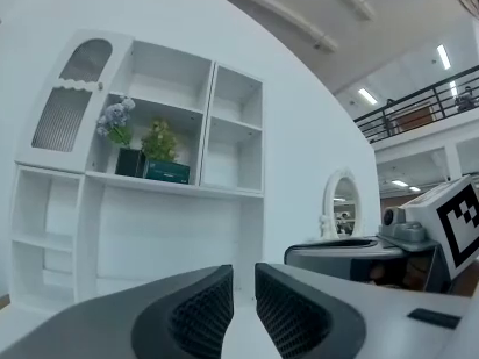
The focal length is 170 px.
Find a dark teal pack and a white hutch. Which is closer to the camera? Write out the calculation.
Dark teal pack: pixel (165, 173), depth ≈ 61.3 cm
White hutch: pixel (156, 235), depth ≈ 75.5 cm
Compare the depths: 61.3 < 75.5
Closer to the camera: dark teal pack
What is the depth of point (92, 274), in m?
0.55
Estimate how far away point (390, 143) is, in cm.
316.9
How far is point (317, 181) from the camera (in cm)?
130.7
